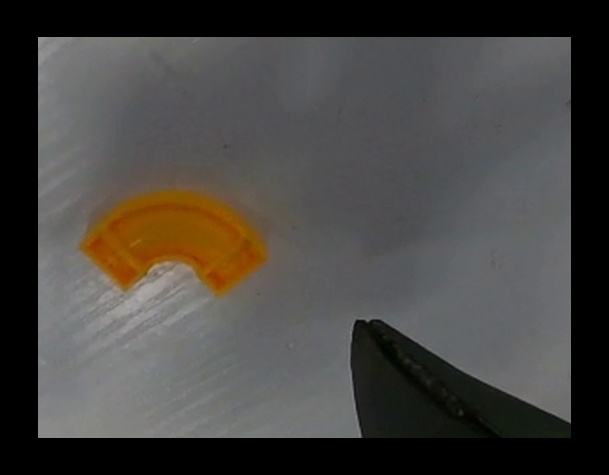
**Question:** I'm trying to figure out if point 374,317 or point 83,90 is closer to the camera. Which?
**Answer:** point 83,90

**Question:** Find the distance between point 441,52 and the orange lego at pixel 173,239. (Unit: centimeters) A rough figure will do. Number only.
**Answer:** 7

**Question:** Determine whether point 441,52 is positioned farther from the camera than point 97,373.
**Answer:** No

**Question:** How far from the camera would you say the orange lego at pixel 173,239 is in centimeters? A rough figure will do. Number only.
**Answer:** 16

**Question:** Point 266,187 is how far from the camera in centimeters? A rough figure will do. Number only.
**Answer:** 16

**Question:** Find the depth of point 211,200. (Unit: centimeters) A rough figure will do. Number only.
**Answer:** 16

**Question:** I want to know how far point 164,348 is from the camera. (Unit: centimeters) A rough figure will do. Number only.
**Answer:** 18

